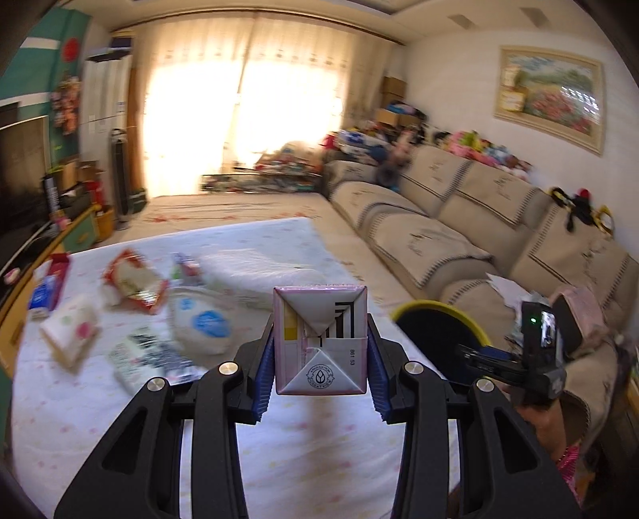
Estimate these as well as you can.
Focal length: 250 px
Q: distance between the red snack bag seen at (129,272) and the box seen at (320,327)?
About 330 mm apart.
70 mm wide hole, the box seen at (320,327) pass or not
yes
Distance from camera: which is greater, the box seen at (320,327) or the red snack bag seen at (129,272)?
The farther one is the red snack bag.
